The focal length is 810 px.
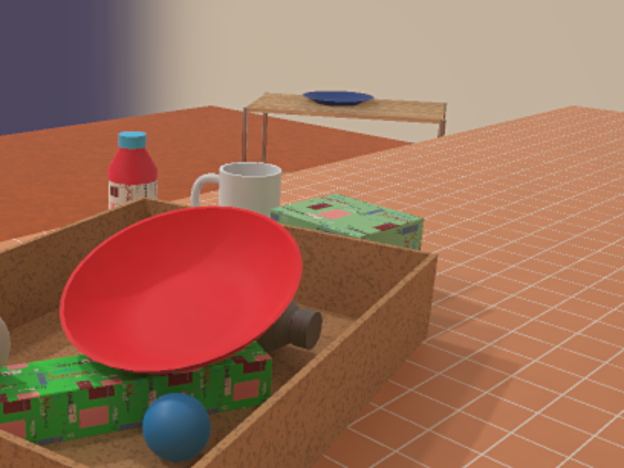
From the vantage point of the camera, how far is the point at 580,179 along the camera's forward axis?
129.4cm

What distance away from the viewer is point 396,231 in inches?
29.93

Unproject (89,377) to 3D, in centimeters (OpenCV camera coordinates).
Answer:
(-14.6, 9.4, 51.4)

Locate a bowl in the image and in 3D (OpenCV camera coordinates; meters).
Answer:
(181, 289), at (-0.098, 0.042, 0.600)

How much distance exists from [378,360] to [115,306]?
0.197 meters

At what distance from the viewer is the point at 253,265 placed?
0.601 m

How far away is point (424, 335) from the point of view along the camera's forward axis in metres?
0.705

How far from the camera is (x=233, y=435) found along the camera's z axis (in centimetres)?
40.2

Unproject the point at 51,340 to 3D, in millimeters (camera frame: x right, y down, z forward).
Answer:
(-215, 88, 642)

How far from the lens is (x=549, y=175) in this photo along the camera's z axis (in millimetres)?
1313

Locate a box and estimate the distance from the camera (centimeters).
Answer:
[109, 393], 51.0 centimeters

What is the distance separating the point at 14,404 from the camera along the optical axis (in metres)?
0.480

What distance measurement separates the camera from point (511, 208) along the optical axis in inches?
44.04
